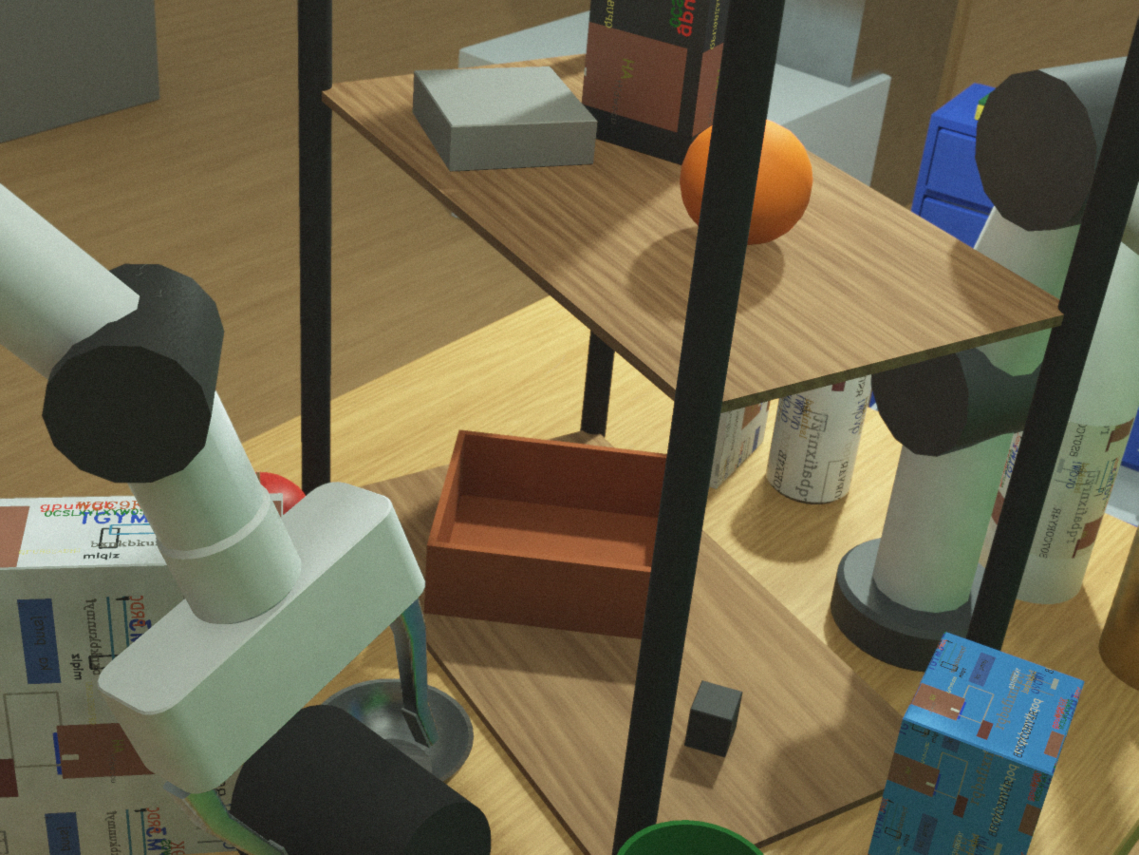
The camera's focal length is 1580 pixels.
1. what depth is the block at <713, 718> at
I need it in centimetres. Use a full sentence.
The block at <713, 718> is at a depth of 94.6 centimeters.
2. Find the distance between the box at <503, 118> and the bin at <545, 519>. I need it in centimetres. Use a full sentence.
distance from the box at <503, 118> to the bin at <545, 519> is roughly 35.2 centimeters
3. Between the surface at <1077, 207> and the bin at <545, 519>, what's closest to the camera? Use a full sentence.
In this photo, of the surface at <1077, 207> and the bin at <545, 519>, the one closer to the camera is the surface at <1077, 207>.
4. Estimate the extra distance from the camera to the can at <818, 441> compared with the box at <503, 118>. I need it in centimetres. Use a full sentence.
The can at <818, 441> sits deeper in the scene than the box at <503, 118>, by 28.4 centimeters.
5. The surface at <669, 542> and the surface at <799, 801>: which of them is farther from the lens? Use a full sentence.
Of the surface at <669, 542> and the surface at <799, 801>, the camera is farther from the surface at <799, 801>.
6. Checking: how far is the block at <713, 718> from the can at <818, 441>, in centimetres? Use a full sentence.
The 3D distance between the block at <713, 718> and the can at <818, 441> comes to 30.0 centimeters.
